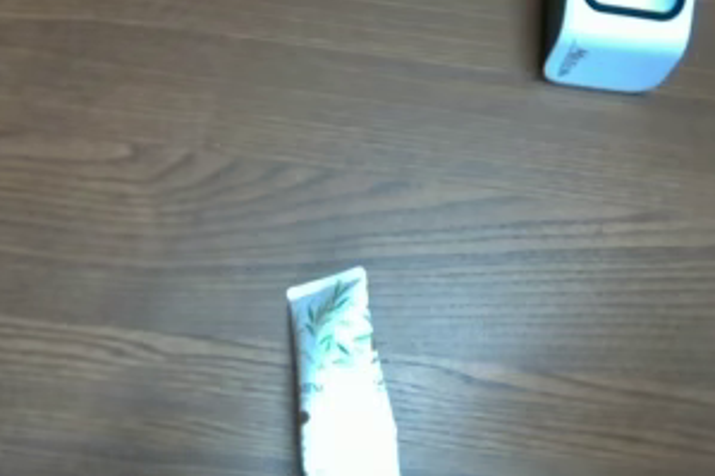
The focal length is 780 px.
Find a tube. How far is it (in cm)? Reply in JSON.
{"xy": [350, 443], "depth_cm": 44.5}
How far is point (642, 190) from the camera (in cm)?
56.0
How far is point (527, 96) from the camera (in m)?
0.56
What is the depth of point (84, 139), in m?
0.51
